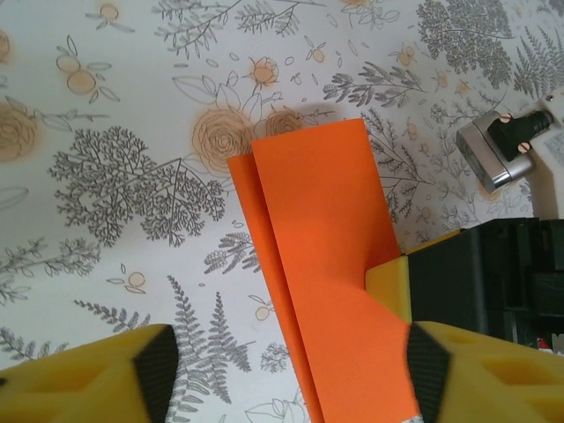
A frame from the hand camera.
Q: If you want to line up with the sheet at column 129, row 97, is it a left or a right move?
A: left
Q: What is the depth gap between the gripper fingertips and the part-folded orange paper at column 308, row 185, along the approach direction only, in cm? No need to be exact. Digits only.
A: 12
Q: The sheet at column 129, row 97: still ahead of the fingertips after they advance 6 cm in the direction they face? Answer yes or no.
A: Yes
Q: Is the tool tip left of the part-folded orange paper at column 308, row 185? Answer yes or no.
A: Yes
